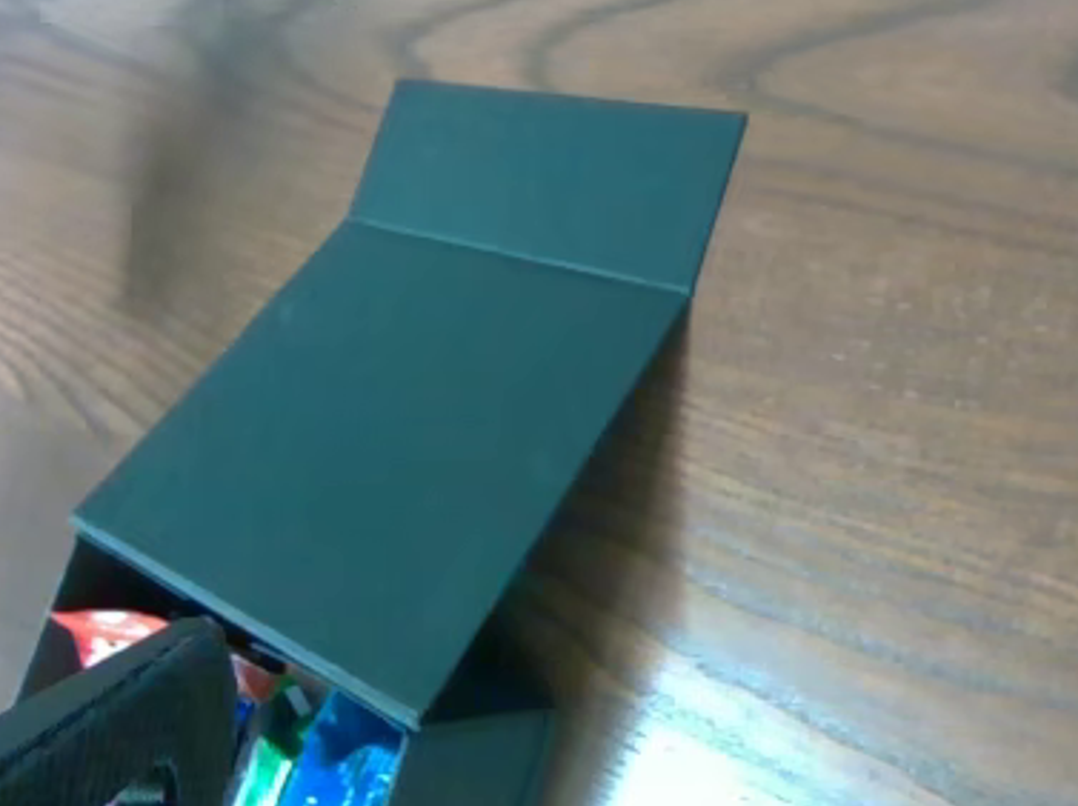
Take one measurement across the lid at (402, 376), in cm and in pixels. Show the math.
Actual size ≈ 25.3 cm
Opposite edges: (244, 624), (578, 101)
Size in the image = √((578 - 244)² + (624 - 101)²) = 621 px
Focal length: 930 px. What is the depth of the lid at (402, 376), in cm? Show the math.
Depth = focal length × actual size / size in the image = 930 × 25.3 / 621 = 37.9 cm
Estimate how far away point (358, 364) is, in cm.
39.4
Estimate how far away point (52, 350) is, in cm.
55.4
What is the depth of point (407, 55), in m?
0.477
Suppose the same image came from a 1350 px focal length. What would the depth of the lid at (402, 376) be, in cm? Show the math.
Depth = focal length × actual size / size in the image = 1350 × 25.3 / 621 = 55.0 cm
